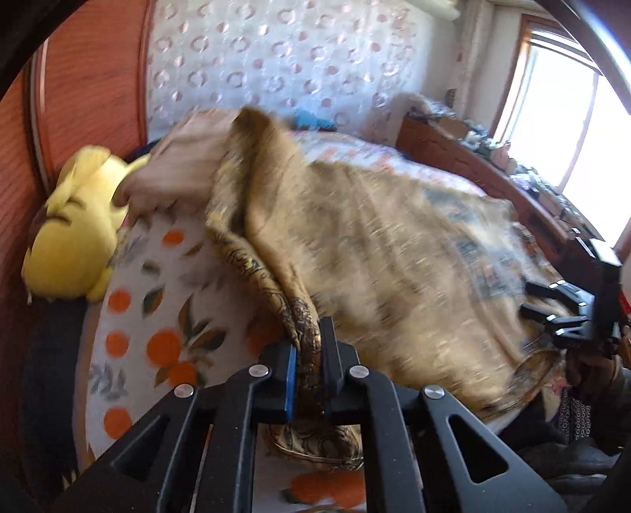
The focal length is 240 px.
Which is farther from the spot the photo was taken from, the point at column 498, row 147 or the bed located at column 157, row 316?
My answer is the point at column 498, row 147.
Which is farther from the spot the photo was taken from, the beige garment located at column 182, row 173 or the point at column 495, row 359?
My answer is the beige garment located at column 182, row 173.
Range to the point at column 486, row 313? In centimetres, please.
I'd say 18.8 cm.
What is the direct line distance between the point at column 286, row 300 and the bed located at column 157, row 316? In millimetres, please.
roughly 95 mm
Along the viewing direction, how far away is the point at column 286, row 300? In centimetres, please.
11.3 cm from the camera.
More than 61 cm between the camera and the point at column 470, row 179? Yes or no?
yes
